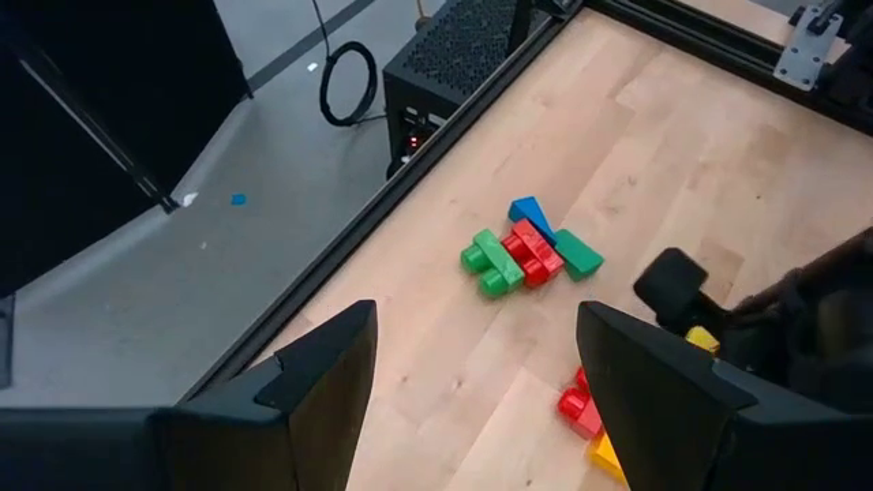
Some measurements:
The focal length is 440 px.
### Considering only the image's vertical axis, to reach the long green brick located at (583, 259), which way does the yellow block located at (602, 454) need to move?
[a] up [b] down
a

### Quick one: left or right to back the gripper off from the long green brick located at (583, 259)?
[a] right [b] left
b

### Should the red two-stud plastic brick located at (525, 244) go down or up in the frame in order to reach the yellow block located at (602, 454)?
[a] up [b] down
b

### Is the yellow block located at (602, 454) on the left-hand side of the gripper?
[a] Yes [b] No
b

